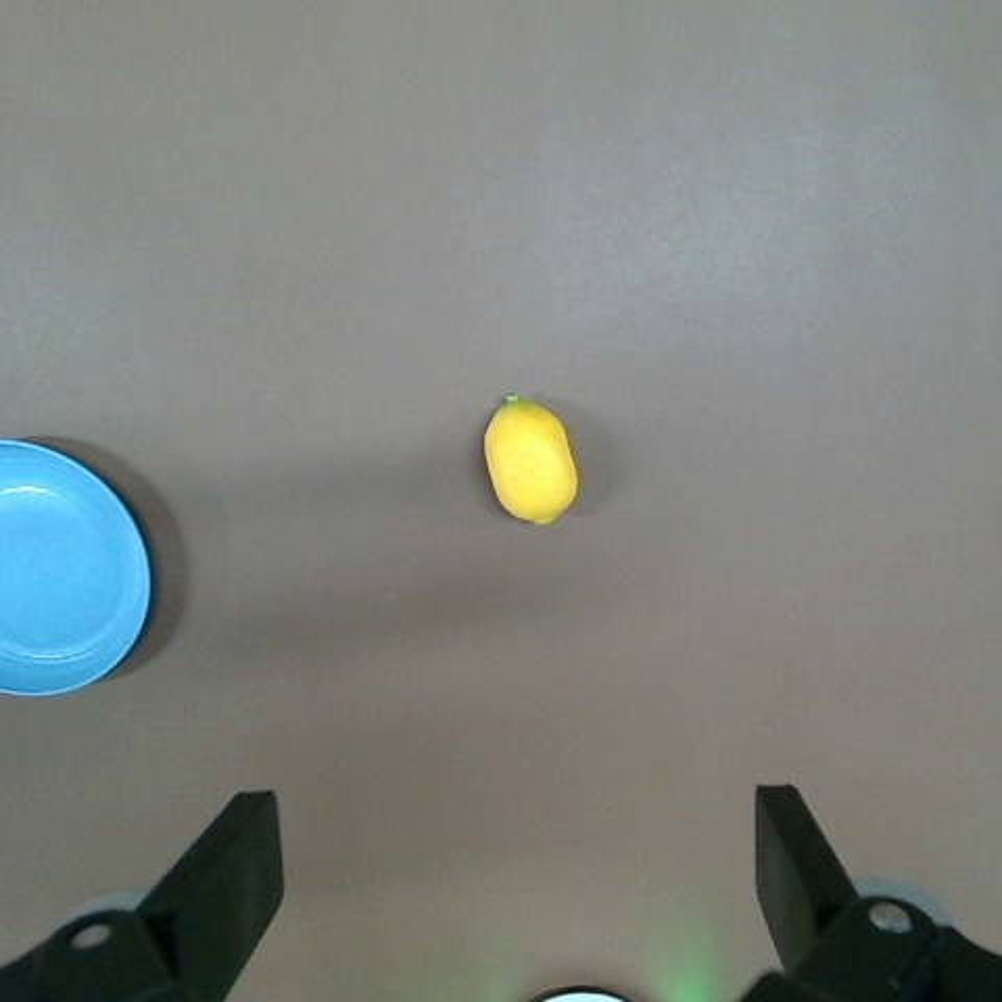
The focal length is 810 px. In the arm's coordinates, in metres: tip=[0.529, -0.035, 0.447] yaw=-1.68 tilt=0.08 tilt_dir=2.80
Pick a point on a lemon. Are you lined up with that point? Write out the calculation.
Lemon: pixel (533, 470)
Spot straight below the gripper: (562, 477)
Gap right in the picture: about -0.019 m
Gap up in the picture: about 0.005 m
Picture right, in the arm's axes = (cos(yaw), sin(yaw)) = (cos(-1.68), sin(-1.68)) = (-0.109, -0.994)
Picture up, in the arm's axes = (-sin(yaw), cos(yaw)) = (0.994, -0.109)
Move = gap right * picture right + gap up * picture up = -0.019 * (-0.109, -0.994) + 0.005 * (0.994, -0.109) = (0.007, 0.018) m
Target = tip + move = (0.529, -0.035) + (0.007, 0.018) = (0.536, -0.017) m
Distance to move = sqrt(0.007^2 + 0.018^2) = 0.019 m
Lined up (within 0.02 m)? 0.019 < 0.02, so yes
